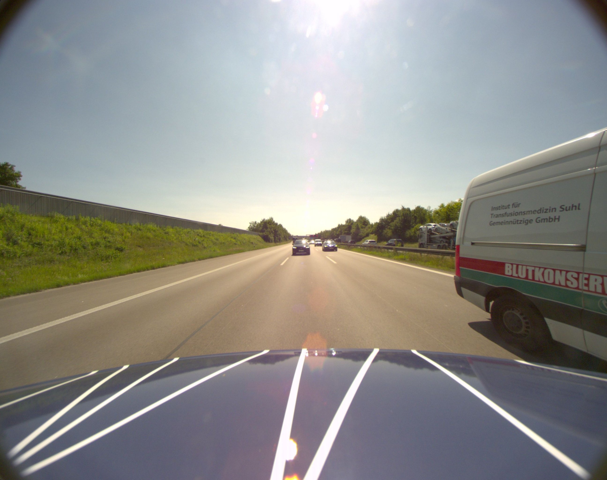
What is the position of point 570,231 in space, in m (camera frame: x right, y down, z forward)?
(2.77, -0.12, 2.22)

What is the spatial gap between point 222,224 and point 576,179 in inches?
2037

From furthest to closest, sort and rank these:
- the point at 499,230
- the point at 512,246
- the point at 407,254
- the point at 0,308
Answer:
the point at 0,308, the point at 407,254, the point at 499,230, the point at 512,246

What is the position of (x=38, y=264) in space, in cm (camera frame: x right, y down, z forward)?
(-1394, 115, 1116)

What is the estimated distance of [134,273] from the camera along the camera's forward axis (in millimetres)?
12306

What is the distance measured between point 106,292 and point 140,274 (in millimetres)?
5454

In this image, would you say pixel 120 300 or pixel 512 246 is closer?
pixel 512 246

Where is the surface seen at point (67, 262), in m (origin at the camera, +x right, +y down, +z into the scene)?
(-14.11, 1.20, 12.67)

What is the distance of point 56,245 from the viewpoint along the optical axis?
13.3m

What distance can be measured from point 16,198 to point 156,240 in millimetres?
9975

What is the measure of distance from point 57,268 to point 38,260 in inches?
38.4

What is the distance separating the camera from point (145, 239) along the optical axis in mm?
21815

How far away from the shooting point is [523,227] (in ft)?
9.56

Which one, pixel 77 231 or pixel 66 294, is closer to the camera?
pixel 66 294

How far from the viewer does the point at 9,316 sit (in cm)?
541

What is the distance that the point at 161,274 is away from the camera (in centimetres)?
1238

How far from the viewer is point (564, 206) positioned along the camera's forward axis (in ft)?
7.60

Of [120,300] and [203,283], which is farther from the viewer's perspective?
[203,283]

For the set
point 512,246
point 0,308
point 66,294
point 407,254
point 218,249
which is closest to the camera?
point 512,246

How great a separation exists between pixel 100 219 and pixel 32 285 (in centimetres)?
1238

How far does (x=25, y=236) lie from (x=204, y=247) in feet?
61.6

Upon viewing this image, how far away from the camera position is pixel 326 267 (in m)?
12.8

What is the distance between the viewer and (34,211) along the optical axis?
14.7 metres
